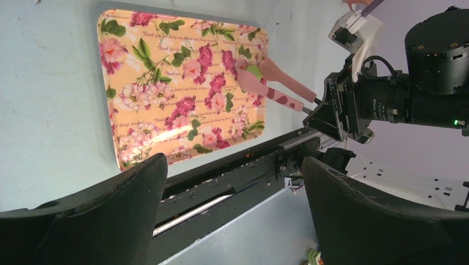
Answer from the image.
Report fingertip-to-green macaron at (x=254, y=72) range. 32.8 cm away.
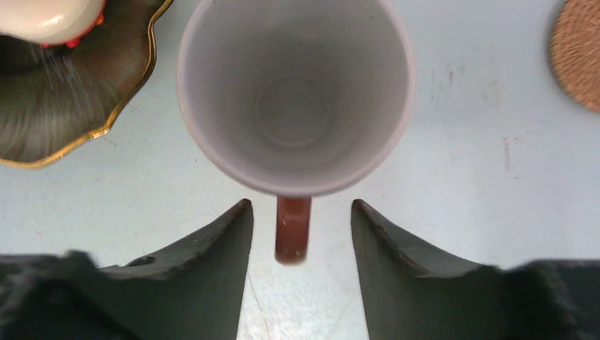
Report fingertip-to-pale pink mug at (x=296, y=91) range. 8.0 cm away.
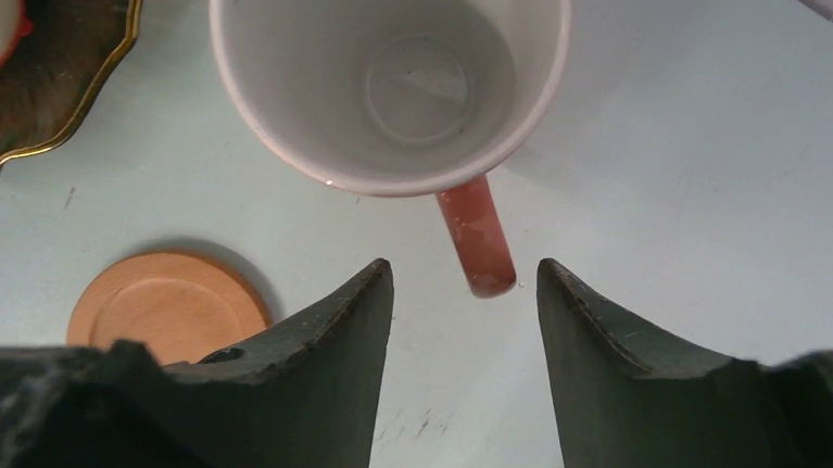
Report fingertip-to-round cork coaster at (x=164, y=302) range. 14.8 cm away.
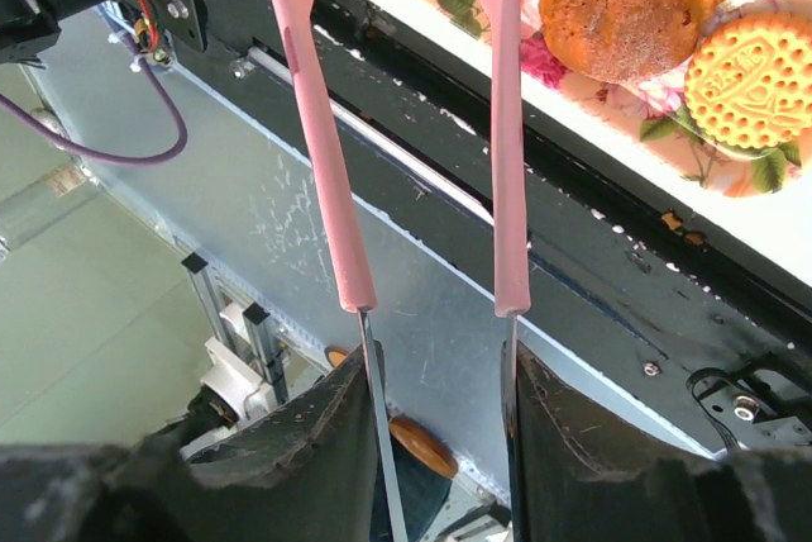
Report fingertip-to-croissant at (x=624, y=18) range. 12.9 cm away.
